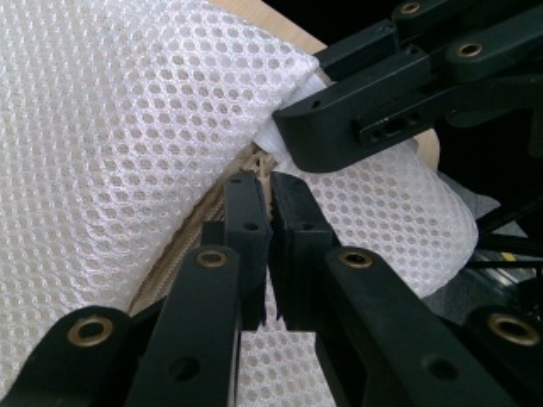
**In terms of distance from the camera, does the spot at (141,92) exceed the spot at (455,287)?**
no

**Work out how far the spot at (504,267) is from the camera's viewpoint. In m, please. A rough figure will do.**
1.10 m

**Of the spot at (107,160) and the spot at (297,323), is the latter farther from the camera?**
no

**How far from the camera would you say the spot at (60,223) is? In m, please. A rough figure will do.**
0.11 m

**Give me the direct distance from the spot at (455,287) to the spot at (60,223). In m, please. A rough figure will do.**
1.18 m

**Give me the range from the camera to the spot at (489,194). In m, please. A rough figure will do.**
1.16 m

